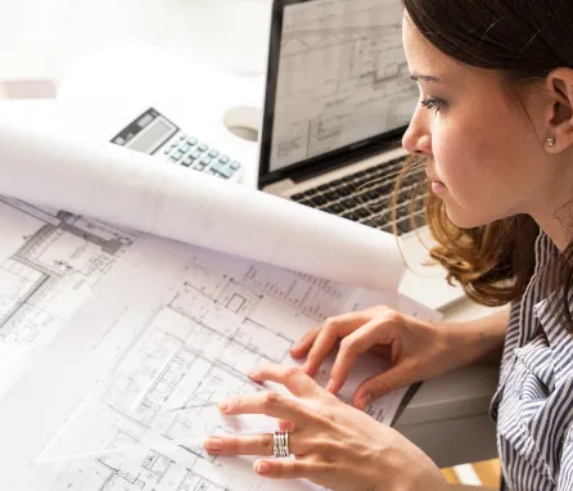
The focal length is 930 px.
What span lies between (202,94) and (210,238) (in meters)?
0.40

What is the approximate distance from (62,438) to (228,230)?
0.28m

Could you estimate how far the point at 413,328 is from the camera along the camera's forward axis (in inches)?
36.7

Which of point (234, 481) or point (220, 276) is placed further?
point (220, 276)

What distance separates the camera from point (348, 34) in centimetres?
110

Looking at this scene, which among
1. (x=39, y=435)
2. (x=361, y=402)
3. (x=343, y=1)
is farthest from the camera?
(x=343, y=1)

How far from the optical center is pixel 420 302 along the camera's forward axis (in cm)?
100

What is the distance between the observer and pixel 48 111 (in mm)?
1152

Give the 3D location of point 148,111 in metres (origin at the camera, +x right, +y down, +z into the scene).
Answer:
(-0.17, -0.16, 1.13)

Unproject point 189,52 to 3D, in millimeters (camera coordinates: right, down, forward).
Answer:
(-170, -338, 1640)

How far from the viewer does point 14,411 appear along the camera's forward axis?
2.43 ft

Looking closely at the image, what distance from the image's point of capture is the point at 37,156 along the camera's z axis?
89 centimetres

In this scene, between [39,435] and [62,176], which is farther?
[62,176]

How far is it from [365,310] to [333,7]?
0.36 metres

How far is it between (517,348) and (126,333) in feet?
1.24

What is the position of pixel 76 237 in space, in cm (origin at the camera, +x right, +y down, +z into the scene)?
(-21, -1, 93)

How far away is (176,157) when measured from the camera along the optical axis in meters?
1.09

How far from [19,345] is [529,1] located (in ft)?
1.63

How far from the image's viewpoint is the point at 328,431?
31.3 inches

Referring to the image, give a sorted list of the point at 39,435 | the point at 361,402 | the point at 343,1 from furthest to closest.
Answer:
the point at 343,1 → the point at 361,402 → the point at 39,435

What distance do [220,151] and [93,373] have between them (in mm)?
426

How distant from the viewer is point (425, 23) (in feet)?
2.32
